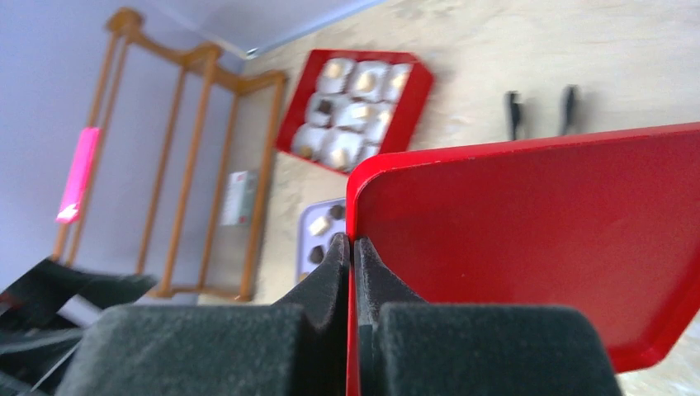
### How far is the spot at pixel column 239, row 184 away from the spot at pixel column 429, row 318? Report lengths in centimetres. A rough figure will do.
75

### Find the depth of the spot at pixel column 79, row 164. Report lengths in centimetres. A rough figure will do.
58

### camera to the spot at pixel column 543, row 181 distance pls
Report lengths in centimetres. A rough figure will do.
15

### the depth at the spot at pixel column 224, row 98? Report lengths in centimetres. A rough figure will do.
89

